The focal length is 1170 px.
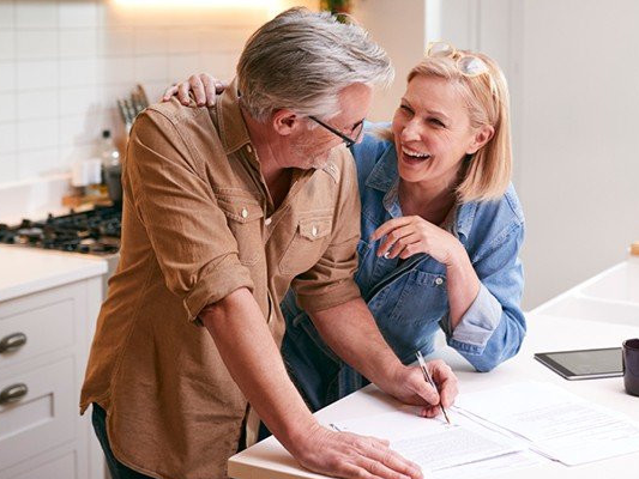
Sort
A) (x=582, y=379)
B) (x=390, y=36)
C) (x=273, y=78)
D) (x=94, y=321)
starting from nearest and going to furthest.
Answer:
(x=273, y=78), (x=582, y=379), (x=94, y=321), (x=390, y=36)

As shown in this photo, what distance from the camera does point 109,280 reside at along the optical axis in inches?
81.5

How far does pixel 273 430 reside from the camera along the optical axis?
180cm

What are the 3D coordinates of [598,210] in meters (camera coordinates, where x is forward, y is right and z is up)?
(5.26, 1.26, 0.13)

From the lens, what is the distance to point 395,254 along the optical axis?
205 cm

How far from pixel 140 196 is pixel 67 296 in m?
1.36

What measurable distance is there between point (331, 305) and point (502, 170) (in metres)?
0.42

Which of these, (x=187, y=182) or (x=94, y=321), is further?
(x=94, y=321)

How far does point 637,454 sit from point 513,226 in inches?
22.2

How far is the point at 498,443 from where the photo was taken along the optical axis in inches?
72.4

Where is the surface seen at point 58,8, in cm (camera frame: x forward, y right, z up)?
(390, -87, 77)

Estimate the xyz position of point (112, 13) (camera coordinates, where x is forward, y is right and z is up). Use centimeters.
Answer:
(412, -73, 79)

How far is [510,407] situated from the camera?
2012 millimetres

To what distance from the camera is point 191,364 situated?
1.96m

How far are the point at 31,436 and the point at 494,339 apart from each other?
148cm

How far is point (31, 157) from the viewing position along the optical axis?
12.7 ft

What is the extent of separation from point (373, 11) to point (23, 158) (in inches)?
65.9

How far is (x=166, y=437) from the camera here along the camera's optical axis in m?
1.99

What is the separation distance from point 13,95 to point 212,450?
2.12m

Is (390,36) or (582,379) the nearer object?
(582,379)

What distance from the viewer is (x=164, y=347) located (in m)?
1.96

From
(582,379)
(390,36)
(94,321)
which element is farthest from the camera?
(390,36)

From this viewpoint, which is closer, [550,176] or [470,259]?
[470,259]
